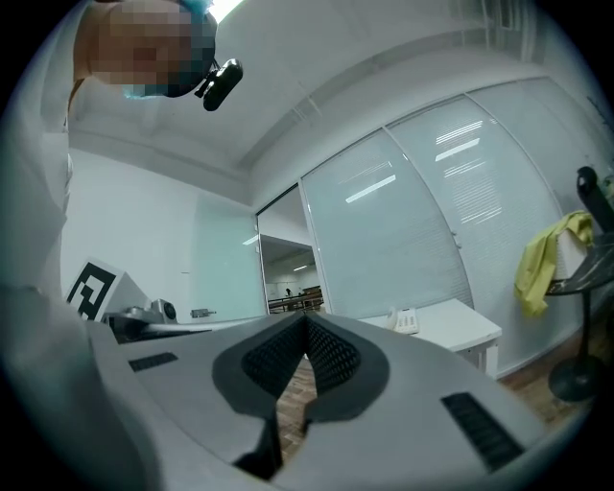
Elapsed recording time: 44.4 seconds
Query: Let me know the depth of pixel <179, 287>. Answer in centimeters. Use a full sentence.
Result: In camera coordinates, pixel <179, 287> has a depth of 100.8cm.
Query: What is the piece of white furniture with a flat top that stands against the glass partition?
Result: A white table.
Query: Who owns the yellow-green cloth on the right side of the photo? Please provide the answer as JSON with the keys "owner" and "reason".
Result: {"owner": null, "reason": "The photo does not show who owns the cloth."}
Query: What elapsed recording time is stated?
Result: 44.4 seconds.
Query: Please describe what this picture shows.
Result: A fisheye view past the jaws of a gripper shows a room with frosted glass partitions, an open doorway, a white table, and a person with a blurred face leaning in at the upper left.
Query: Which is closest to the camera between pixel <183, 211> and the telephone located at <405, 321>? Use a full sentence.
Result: Of the telephone located at <405, 321> and pixel <183, 211>, the one nearer the lens is the telephone located at <405, 321>.
